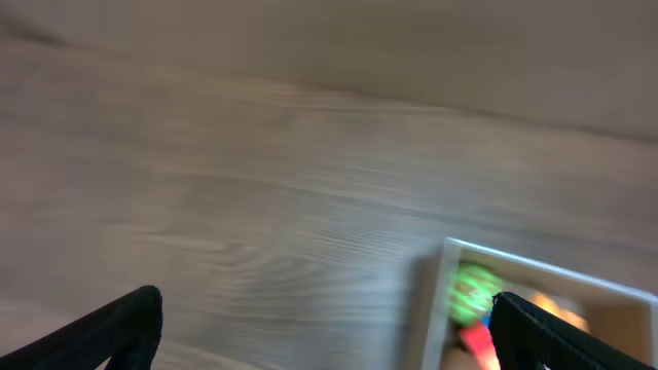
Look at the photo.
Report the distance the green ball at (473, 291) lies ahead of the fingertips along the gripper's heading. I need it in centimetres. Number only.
18.3
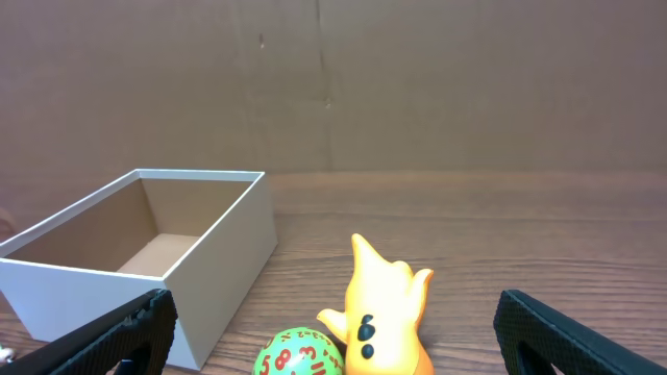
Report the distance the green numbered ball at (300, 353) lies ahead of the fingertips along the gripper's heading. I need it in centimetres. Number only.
8.2
